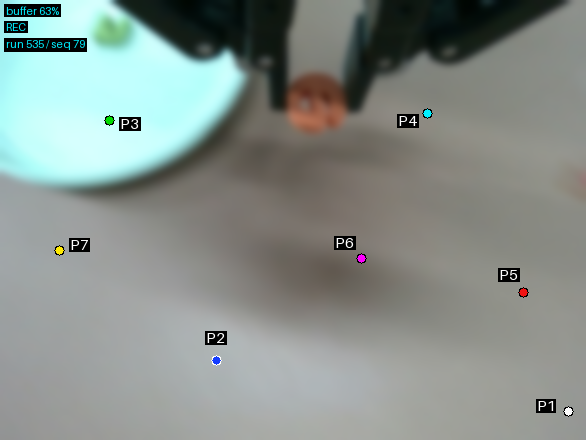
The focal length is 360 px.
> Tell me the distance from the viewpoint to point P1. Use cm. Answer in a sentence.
The camera is separated from point P1 by 18.8 centimeters.
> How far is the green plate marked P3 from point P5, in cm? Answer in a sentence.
Taking depth into account, the green plate marked P3 and point P5 are 28.3 centimeters apart.
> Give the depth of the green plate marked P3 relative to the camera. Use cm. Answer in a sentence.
The green plate marked P3 has a depth from the camera of 23.6 centimeters.
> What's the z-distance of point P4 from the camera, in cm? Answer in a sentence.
From where the picture was taken, point P4 is about 24.4 centimeters away.
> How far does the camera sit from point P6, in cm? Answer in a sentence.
The distance from the camera to point P6 is 21.3 centimeters.
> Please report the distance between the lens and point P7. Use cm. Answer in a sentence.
The camera is separated from point P7 by 21.3 centimeters.
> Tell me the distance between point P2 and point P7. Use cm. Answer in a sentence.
The direct distance between point P2 and point P7 works out to 11.7 centimeters.
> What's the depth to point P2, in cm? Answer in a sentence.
The distance from the camera to point P2 is 19.5 centimeters.
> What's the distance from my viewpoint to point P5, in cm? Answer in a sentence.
The camera is separated from point P5 by 20.7 centimeters.
